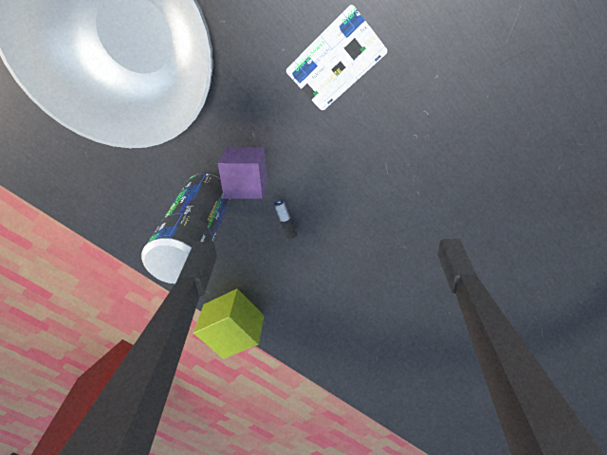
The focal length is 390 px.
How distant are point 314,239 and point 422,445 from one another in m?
0.549

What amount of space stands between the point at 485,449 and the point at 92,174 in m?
0.851

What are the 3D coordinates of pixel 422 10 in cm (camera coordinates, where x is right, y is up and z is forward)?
(10.8, 19.6, 35.1)

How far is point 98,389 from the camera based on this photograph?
5.235 feet

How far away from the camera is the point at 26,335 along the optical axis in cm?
181.1

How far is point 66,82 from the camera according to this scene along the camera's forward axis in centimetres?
38.0

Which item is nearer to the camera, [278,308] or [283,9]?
[283,9]

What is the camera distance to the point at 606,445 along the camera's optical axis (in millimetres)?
746

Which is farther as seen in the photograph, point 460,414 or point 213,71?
point 460,414

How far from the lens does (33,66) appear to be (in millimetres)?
360

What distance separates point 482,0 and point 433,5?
0.043 meters

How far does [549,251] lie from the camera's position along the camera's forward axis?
491 millimetres

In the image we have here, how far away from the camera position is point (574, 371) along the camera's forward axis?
2.042ft

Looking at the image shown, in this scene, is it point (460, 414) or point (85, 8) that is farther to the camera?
point (460, 414)

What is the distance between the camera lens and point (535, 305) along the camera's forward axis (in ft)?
1.789

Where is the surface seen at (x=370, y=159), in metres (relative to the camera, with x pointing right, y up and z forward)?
(0.076, 0.076, 0.436)

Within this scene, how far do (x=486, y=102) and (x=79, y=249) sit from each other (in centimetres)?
152.3

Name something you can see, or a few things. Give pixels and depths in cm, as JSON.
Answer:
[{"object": "cube", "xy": [243, 172], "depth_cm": 40.9}, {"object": "block", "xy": [229, 324], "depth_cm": 52.4}, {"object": "can", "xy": [185, 227], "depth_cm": 37.0}, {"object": "bowl", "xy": [108, 63], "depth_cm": 39.3}, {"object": "card", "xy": [337, 58], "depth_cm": 37.8}, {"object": "battery", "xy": [285, 218], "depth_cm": 47.1}]
